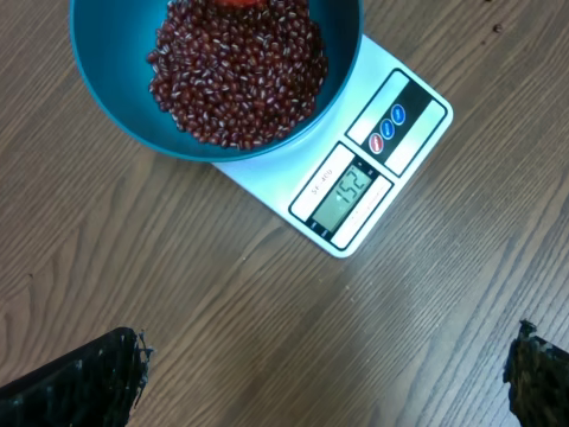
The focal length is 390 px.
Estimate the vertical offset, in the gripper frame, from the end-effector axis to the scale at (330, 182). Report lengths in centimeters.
3.7 centimeters down
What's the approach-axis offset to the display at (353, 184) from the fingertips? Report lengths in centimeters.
21.0 centimeters
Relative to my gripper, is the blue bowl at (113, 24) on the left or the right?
left
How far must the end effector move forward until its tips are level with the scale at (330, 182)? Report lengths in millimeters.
209 millimeters
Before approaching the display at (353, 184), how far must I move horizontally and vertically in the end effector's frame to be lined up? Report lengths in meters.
0.018 meters to the right, 0.039 meters down
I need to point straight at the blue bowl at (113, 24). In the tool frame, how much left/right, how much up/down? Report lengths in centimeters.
13.9 centimeters to the left, 7.4 centimeters up
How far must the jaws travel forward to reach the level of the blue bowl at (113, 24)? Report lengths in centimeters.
20.3 centimeters
